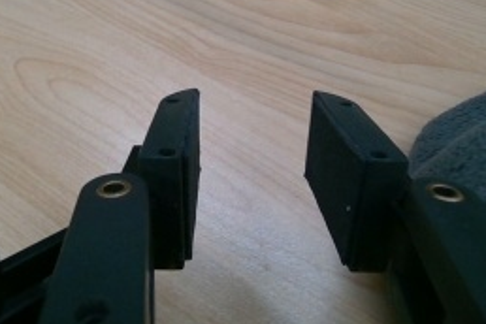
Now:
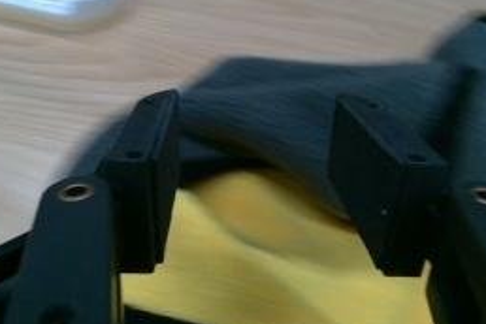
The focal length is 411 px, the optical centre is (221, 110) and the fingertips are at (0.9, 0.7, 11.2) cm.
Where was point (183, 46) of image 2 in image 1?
[443, 32]
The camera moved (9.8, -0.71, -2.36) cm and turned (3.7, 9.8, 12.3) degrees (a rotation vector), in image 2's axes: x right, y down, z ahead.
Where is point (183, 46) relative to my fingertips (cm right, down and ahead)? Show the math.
Same point in image 1: (443, 32)
Lens distortion: small
Without the rotation = (443, 32) rotated by (-3.7, -9.8, -12.3) degrees = (341, 29)
Parallax in x = 341 - 183 = 158 px
Pixels from centre = 341 - 221 = 120 px
Depth = (focal length * move right - pixels from centre * move ahead) / parallax = (411 * 9.8 - 120 * (-2.36)) / 158 = (4027.8 - (-283.2)) / 158 = 4311 / 158 = 27.3 cm
Right of the camera = (x - centre x) * depth / focal length = (183 - 221) * 27.3 / 411 = -2.5 cm
Down from the camera = (y - centre y) * depth / focal length = (46 - 110) * 27.3 / 411 = -4.3 cm
Offset = (right, down, depth) - fingertips = (-2.5, -4.3, 27.3) - (0.9, 0.7, 11.2) = (-3.4, -5.0, 16.1) cm
Is that point where the fingertips would close? no
